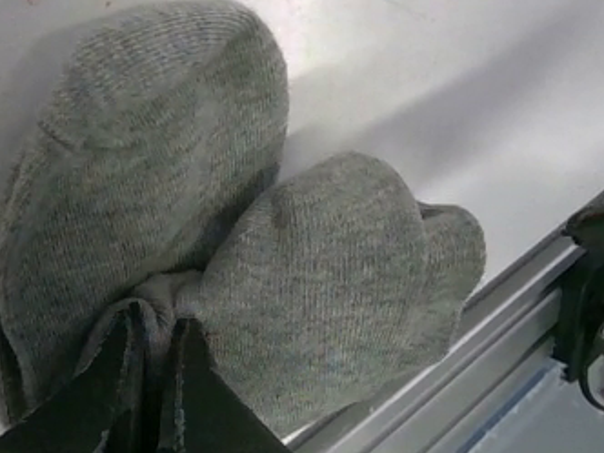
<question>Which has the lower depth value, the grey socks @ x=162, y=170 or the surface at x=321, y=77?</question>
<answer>The grey socks @ x=162, y=170, it seems.</answer>
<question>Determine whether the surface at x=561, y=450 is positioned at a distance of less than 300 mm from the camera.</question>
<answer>No.</answer>
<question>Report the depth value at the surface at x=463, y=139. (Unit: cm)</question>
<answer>The surface at x=463, y=139 sits about 25.8 cm away.</answer>
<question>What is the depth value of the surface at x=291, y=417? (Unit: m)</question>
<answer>It's roughly 0.162 m from the lens.</answer>
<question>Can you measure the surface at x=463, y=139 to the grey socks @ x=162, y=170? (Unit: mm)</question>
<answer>Straight line: 142 mm.</answer>
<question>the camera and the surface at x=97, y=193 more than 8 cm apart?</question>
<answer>Yes.</answer>
